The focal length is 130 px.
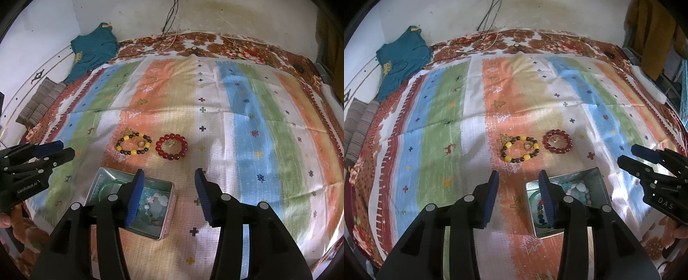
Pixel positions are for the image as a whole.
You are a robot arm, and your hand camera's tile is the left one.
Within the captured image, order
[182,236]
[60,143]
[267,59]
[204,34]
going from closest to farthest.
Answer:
[60,143]
[182,236]
[267,59]
[204,34]

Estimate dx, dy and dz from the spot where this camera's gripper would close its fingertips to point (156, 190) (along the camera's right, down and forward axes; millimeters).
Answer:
(-29, 56, 105)

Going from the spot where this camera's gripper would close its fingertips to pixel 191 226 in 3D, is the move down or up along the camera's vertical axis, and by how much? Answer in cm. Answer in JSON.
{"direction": "down", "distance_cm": 10.9}

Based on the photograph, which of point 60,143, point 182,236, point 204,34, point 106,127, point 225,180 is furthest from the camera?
point 204,34

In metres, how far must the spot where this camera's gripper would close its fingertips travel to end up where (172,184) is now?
0.061

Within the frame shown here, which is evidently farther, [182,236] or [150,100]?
[150,100]

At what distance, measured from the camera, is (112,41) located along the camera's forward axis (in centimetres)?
72.7

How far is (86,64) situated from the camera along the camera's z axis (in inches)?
25.44

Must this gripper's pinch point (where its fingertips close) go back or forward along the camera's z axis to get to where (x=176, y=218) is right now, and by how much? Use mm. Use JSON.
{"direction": "forward", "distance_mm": 78}

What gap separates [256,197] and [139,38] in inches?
45.21

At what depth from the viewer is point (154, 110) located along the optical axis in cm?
36.1

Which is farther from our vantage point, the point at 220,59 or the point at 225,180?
the point at 220,59

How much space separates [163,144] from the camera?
1.004 feet

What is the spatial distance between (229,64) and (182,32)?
1.639 feet

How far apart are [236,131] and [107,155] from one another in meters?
0.321

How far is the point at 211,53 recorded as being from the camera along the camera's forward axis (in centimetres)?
59.1

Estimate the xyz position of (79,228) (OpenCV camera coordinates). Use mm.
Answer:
(-49, 46, 45)

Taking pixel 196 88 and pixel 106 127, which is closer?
pixel 106 127

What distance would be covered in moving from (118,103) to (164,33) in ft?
2.479

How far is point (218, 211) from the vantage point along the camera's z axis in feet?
0.223

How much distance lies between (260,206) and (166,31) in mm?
1093

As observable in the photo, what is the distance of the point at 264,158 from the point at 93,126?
478 millimetres

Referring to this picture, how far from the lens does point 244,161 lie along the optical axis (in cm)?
25.7

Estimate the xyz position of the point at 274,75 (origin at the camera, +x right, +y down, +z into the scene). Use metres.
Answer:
(0.526, -0.338, 0.460)

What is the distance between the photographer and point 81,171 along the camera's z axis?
0.270 metres

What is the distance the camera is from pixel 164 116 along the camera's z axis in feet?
1.136

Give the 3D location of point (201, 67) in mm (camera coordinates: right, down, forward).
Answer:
(124, -312, 488)
